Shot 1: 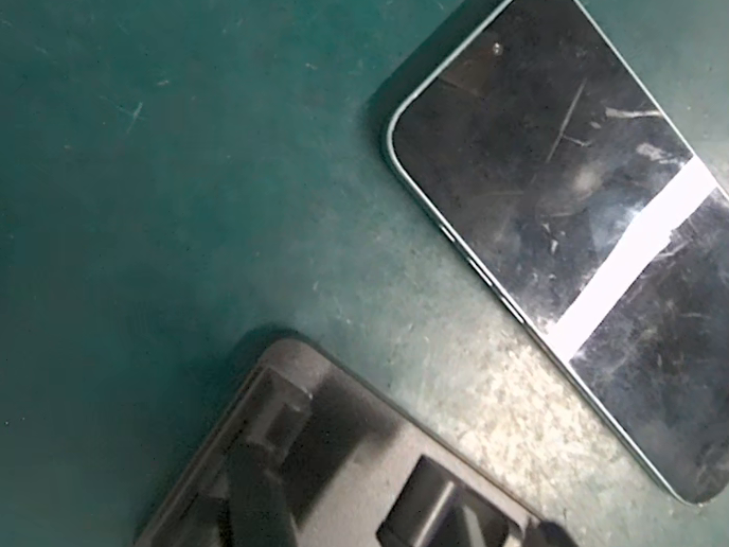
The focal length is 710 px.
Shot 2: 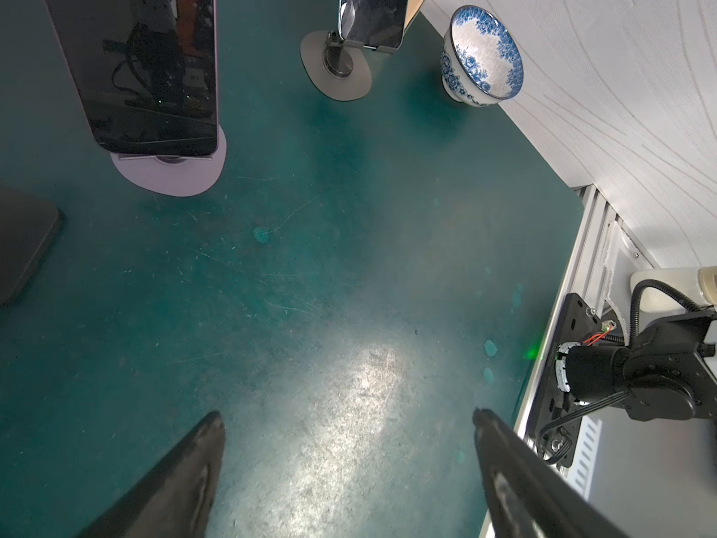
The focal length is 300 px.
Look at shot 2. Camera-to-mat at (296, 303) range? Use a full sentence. From where the picture was taken, the mat at (296, 303) is about 269 mm away.
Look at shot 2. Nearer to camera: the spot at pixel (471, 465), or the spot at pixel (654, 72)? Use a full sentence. Between the spot at pixel (471, 465) and the spot at pixel (654, 72), the lens is nearest to the spot at pixel (471, 465).
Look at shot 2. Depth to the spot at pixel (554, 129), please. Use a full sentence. From where the picture was taken, the spot at pixel (554, 129) is about 491 mm away.
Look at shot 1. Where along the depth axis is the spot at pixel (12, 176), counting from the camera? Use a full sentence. The z-distance from the camera to the spot at pixel (12, 176) is 186 mm.
